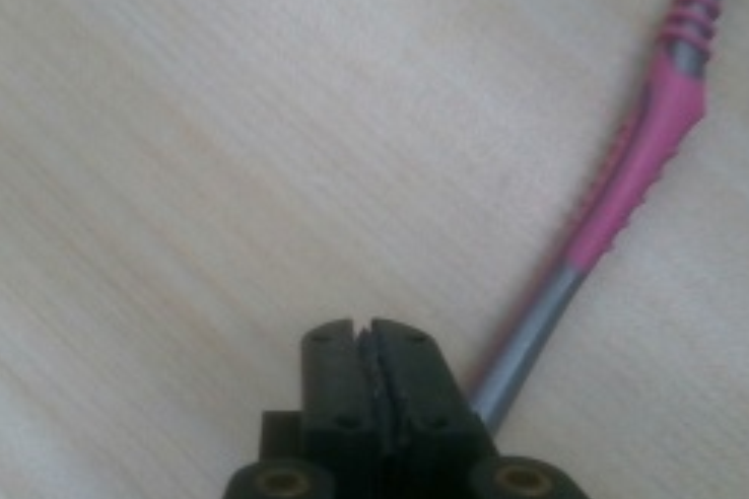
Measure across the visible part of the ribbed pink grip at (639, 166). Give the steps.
True size ≈ 3.8 cm
Endpoints: (592, 265), (684, 73)
Size in pixels = √((684 - 592)² + (265 - 73)²) = 213 px
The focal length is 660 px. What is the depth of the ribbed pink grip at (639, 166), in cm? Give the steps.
Distance from the camera = focal length · true size / size in pixels = 660 · 3.8 / 213 = 11.8 cm
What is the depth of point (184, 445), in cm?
13.7
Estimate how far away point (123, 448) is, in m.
0.139
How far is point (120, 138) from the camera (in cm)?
13.8
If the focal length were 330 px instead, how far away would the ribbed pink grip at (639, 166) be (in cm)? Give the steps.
Distance from the camera = focal length · true size / size in pixels = 330 · 3.8 / 213 = 5.9 cm
